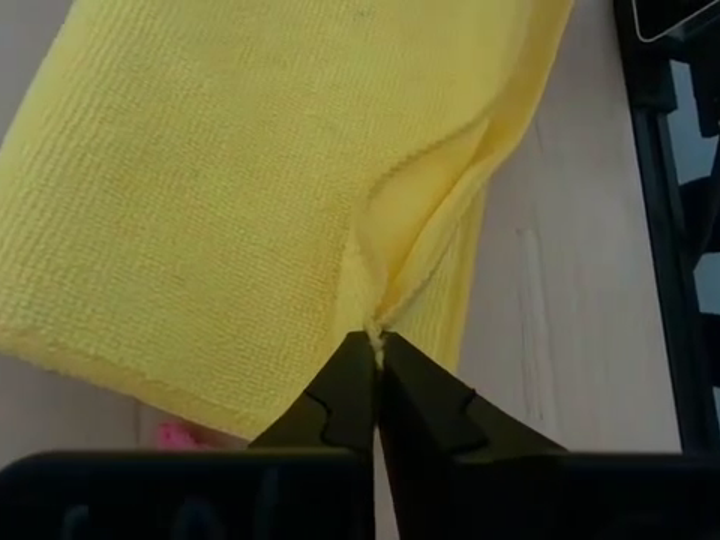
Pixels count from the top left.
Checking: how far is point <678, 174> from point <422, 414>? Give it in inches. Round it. Around 8 in.
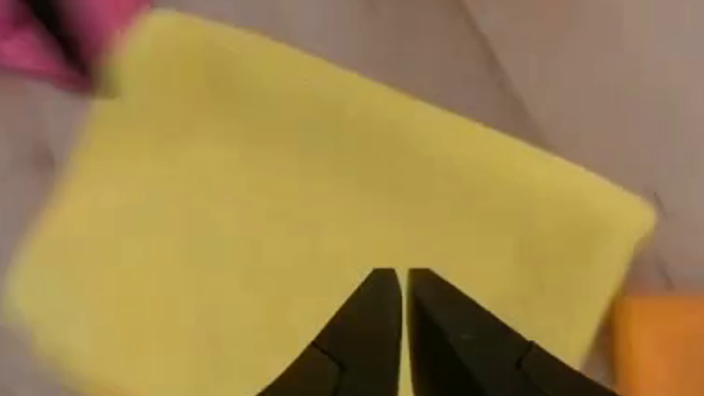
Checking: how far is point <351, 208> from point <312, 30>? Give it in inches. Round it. Around 3 in.
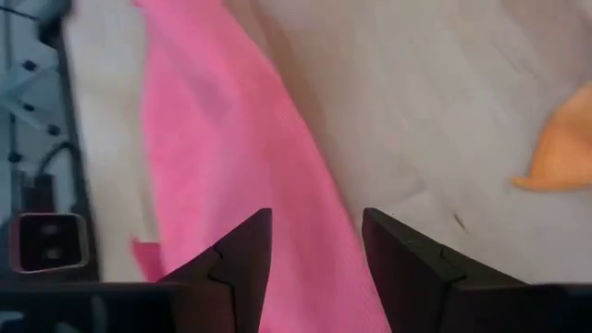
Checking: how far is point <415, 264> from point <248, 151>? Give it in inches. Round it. Around 5 in.
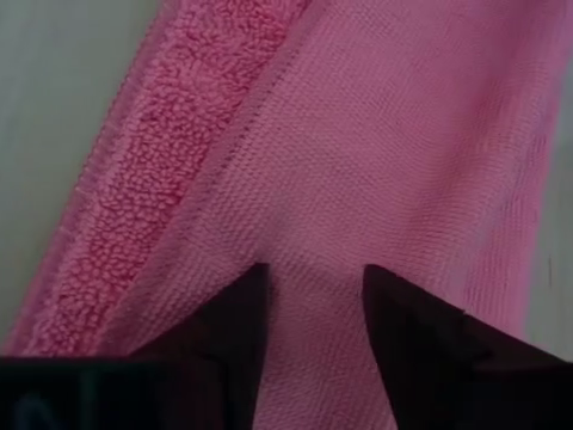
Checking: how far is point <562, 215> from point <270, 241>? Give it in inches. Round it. Around 5 in.
